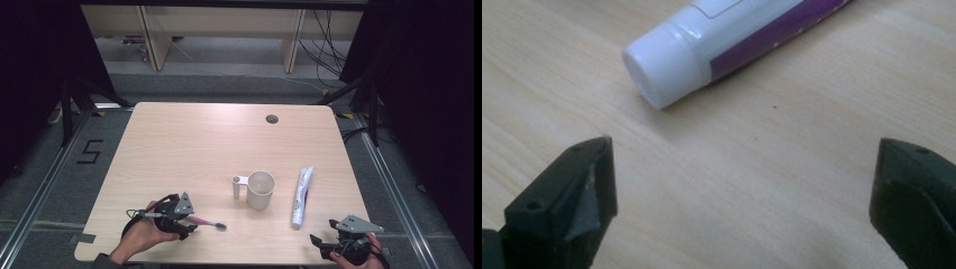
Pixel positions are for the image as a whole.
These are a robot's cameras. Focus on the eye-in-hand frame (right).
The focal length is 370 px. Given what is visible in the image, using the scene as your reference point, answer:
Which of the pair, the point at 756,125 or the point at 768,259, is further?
the point at 756,125

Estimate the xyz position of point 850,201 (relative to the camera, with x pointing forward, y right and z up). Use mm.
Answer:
(135, 47, -24)

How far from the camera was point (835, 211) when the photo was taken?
13.3cm

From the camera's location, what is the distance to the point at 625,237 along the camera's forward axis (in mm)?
130

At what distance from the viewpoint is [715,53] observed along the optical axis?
0.141m

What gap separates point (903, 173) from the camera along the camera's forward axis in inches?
3.35

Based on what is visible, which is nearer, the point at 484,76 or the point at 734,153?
the point at 734,153

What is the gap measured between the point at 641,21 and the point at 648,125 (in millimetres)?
59

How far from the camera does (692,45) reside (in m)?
0.136

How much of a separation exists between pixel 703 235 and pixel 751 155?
0.117 ft

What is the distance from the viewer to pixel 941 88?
0.158 metres

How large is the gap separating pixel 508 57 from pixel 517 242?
0.136m

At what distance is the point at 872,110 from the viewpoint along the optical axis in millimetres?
153

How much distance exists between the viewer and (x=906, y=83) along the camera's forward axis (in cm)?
15.9

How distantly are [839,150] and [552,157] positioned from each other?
0.112m

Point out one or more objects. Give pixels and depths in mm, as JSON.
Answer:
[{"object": "toothpaste", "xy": [775, 5], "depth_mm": 150}]

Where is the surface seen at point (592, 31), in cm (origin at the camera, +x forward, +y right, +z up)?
(17.7, -6.1, 5.0)

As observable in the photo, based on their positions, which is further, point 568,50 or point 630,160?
point 568,50
